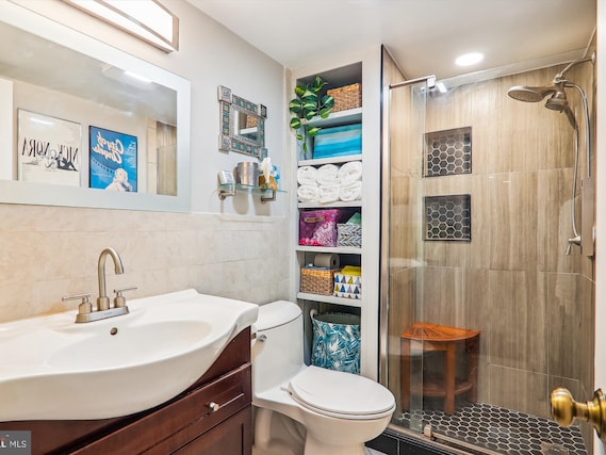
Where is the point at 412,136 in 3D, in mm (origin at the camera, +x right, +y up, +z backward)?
(669, 553, -2053)

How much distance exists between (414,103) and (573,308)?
4.88 feet

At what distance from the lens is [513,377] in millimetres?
2133

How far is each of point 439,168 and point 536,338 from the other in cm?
121

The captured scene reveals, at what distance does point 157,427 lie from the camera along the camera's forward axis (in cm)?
88

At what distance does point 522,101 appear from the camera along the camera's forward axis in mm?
2035

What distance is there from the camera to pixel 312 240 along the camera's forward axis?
2.14 m

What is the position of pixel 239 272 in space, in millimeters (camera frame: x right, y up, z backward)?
(-343, -239, -1787)

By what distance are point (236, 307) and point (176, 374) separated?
1.37 feet

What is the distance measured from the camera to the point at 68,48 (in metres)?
1.11

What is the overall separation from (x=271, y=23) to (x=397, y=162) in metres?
1.02

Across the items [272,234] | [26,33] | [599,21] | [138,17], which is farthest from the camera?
[272,234]

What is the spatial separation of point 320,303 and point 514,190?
1.44 m

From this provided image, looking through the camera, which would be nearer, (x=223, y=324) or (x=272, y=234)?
(x=223, y=324)

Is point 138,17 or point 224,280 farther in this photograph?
point 224,280

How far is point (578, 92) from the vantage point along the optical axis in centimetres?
181

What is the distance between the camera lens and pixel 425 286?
7.55 feet

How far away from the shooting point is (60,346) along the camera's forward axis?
90 cm

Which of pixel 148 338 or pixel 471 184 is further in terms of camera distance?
pixel 471 184

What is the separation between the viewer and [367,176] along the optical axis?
6.36ft

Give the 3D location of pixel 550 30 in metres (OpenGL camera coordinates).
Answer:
(1.28, 1.02, -1.75)

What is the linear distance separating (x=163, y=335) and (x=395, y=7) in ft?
5.71

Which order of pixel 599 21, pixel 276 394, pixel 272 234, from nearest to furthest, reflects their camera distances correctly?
pixel 599 21 < pixel 276 394 < pixel 272 234
